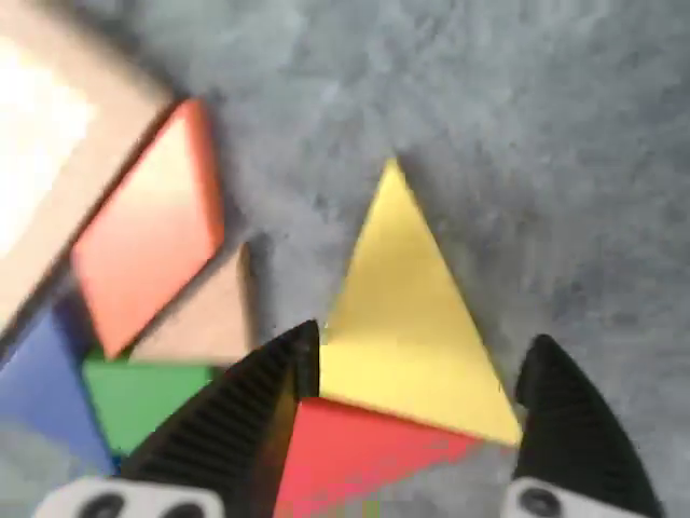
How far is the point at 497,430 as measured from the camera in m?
0.14

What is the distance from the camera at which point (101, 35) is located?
0.10 m

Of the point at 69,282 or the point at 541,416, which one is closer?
the point at 541,416

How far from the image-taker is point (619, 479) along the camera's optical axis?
7.8cm

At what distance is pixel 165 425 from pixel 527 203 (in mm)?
92

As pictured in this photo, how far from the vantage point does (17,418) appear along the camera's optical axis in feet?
0.48

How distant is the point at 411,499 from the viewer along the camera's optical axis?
0.545 feet

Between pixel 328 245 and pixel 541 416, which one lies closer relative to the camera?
pixel 541 416

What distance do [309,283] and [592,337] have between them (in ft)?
0.26

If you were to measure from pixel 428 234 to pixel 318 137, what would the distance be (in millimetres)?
35

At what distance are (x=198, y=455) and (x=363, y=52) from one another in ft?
0.28

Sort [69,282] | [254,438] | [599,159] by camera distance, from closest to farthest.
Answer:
[254,438]
[599,159]
[69,282]

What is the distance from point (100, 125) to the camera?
104 millimetres

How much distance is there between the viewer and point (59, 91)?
0.330 ft

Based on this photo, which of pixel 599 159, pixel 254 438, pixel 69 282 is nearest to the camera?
pixel 254 438

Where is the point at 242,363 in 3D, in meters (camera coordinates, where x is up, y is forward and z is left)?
(-0.023, 0.108, 0.025)

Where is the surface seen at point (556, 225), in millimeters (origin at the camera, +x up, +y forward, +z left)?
(8, 119, -49)

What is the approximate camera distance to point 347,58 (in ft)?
0.34

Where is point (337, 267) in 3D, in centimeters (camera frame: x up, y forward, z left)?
(-0.2, 12.8, 0.4)

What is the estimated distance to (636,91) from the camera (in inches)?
4.07

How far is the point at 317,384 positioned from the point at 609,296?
7.9 cm

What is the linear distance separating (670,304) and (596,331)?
1.9cm

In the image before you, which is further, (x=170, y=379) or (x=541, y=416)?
(x=170, y=379)
